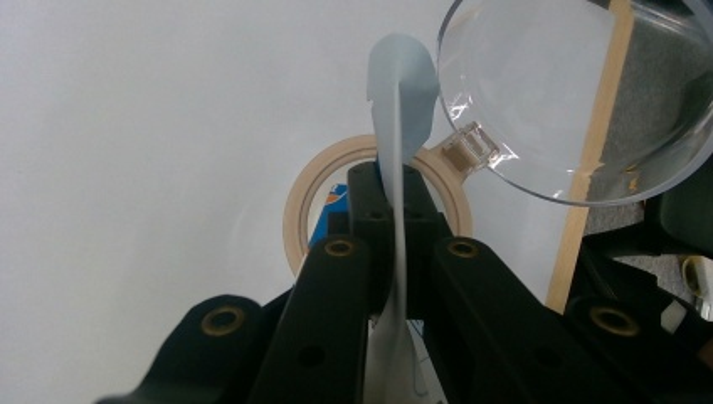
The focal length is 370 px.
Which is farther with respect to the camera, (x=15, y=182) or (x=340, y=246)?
(x=15, y=182)

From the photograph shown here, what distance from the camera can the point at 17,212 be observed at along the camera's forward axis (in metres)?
0.22

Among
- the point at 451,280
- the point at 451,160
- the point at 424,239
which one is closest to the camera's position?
the point at 451,280

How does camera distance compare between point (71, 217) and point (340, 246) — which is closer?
point (340, 246)

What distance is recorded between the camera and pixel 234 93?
0.805 ft

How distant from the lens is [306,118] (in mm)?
249

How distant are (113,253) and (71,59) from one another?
0.13 m

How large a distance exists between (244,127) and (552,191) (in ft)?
0.62

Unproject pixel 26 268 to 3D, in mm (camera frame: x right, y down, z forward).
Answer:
(-198, 39, 217)

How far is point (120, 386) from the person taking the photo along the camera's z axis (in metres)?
0.21

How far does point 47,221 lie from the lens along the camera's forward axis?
0.22 m

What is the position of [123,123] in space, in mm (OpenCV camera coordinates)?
(-150, -51, 234)

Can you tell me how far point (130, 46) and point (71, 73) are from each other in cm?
4.0

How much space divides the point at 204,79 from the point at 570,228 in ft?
0.92

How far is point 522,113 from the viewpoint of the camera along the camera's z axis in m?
0.27

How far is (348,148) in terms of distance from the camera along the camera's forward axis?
0.15 meters

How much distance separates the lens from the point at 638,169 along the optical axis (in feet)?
0.35

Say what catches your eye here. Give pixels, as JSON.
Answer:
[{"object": "clear plastic lid", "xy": [545, 110]}]
